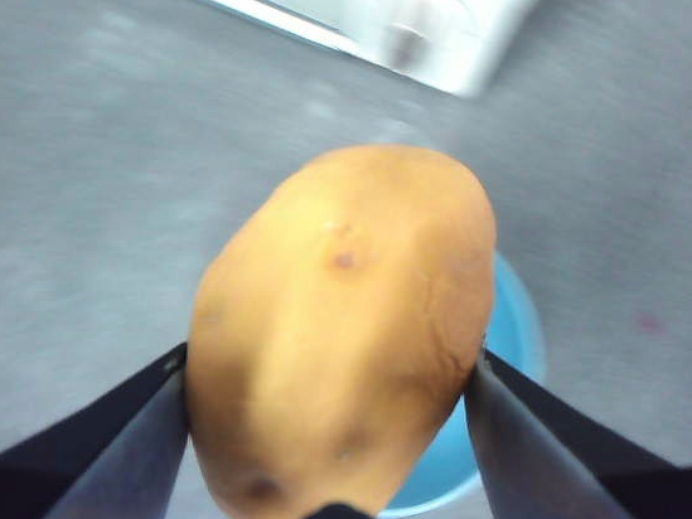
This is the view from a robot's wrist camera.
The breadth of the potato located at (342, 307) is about 5.5 cm.
